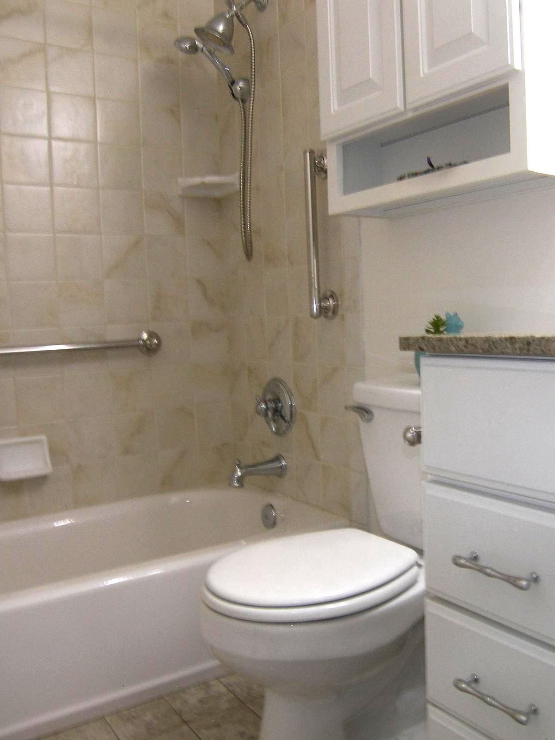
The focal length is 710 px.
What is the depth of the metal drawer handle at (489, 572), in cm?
86.0
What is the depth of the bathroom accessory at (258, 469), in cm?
230.7
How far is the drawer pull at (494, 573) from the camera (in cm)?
86.0
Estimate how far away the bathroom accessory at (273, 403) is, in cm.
232.3
